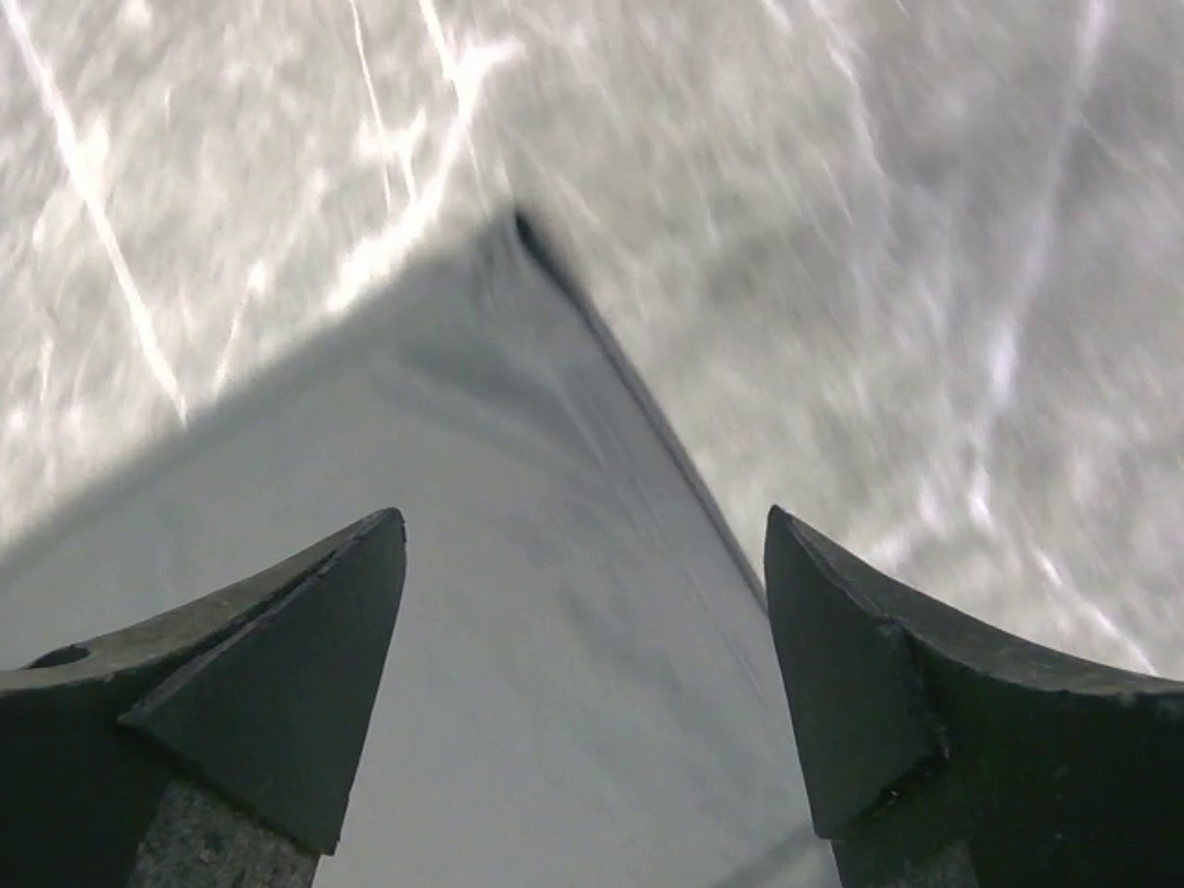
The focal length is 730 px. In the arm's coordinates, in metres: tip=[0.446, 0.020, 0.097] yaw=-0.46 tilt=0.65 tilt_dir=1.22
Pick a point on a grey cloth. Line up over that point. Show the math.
Grey cloth: at (581, 722)
Where the gripper would land: (613, 441)
Error right in the image ≈ -0.012 m
Error up in the image ≈ -0.102 m
Image right, in the arm's axes = (cos(yaw), sin(yaw)) = (cos(-0.46), sin(-0.46)) = (0.896, -0.444)
Image up, in the arm's axes = (-sin(yaw), cos(yaw)) = (0.444, 0.896)
Move = error right × image right + error up × image up = -0.012 × (0.896, -0.444) + (-0.102) × (0.444, 0.896) = (-0.056, -0.086) m
New position = tip + move = (0.446, 0.020) + (-0.056, -0.086) = (0.390, -0.066) m
Distance to move = √((-0.056)² + (-0.086)²) = 0.103 m
Lined up to begin with (within 0.02 m)? 0.103 ≥ 0.02, so no
